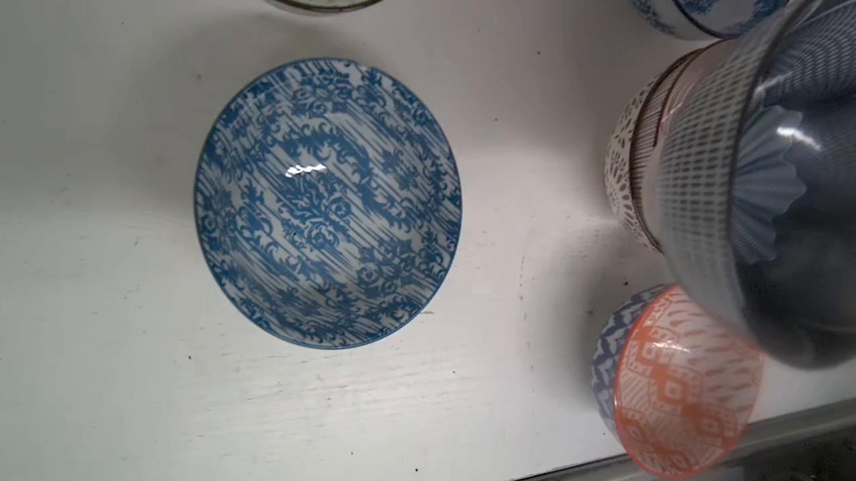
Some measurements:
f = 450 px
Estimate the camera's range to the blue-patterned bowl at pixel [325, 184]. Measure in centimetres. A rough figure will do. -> 24 cm
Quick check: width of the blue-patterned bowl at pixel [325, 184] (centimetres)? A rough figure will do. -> 12 cm
